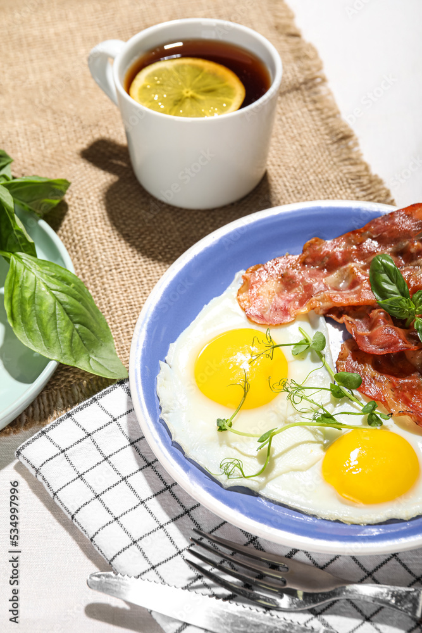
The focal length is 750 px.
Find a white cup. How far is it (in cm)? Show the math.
Pixel: (192, 141)
Endpoints: (141, 31), (236, 198)
Span in the image = √((236 - 141)² + (198 - 31)²) = 192 px
Real span ≈ 10.3 cm
Distance from the camera = focal length · real span / span in the image = 750 · 10.3 / 192 = 40.2 cm
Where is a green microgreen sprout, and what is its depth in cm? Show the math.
Pixel: (300, 401)
Endpoints: (219, 465), (348, 371)
Span in the image = √((348 - 219)² + (465 - 371)²) = 160 px
Real span ≈ 7.1 cm
Distance from the camera = focal length · real span / span in the image = 750 · 7.1 / 160 = 33.3 cm
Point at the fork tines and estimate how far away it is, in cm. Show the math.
Pixel: (242, 563)
Endpoints: (191, 539), (283, 589)
Span in the image = √((283 - 191)² + (589 - 539)²) = 105 px
Real span ≈ 4.3 cm
Distance from the camera = focal length · real span / span in the image = 750 · 4.3 / 105 = 30.7 cm
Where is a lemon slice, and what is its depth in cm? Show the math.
Pixel: (187, 87)
Endpoints: (130, 85), (244, 91)
Span in the image = √((244 - 130)² + (91 - 85)²) = 114 px
Real span ≈ 6.1 cm
Distance from the camera = focal length · real span / span in the image = 750 · 6.1 / 114 = 40.1 cm
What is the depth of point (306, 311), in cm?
35.6
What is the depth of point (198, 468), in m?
0.324
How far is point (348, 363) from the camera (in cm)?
34.6
